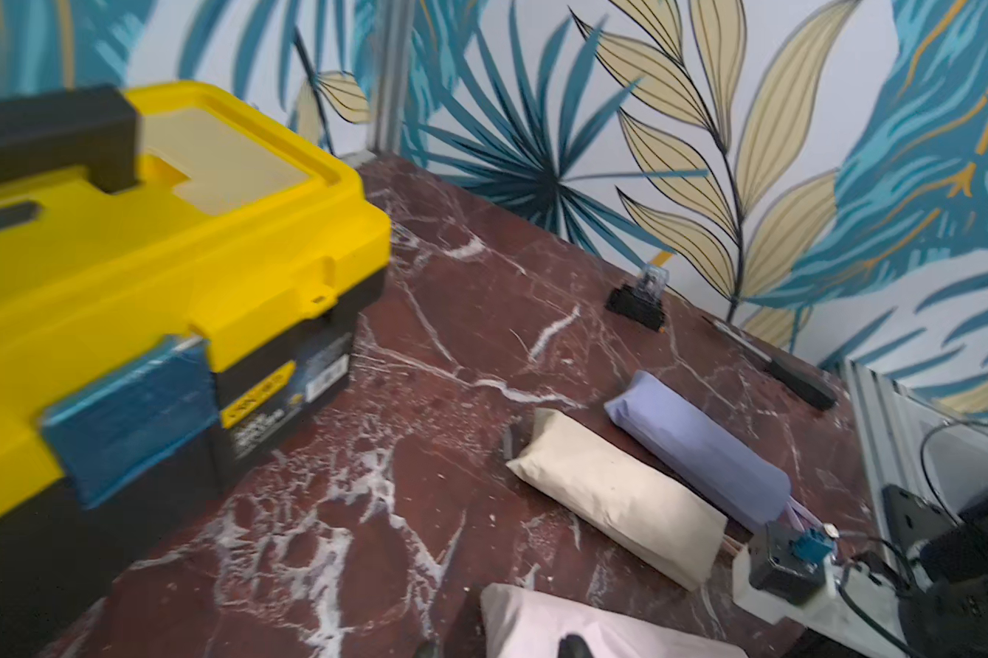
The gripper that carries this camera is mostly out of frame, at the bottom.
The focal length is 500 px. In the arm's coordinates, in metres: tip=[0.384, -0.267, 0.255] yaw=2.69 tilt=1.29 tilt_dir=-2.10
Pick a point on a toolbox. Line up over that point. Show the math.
Toolbox: pixel (90, 273)
Spot straight below the gripper: below the image
Error right in the image ≈ -0.157 m
Error up in the image ≈ 0.136 m
Image right, in the arm's axes = (cos(yaw), sin(yaw)) = (cos(2.69), sin(2.69)) = (-0.900, 0.436)
Image up, in the arm's axes = (-sin(yaw), cos(yaw)) = (-0.436, -0.900)
Move = error right × image right + error up × image up = -0.157 × (-0.900, 0.436) + 0.136 × (-0.436, -0.900) = (0.082, -0.191) m
Goal = tip + move = (0.384, -0.267) + (0.082, -0.191) = (0.466, -0.458) m
Distance to move = √(0.082² + (-0.191)²) = 0.208 m
Lined up already (within 0.02 m)? 0.208 ≥ 0.02, so no
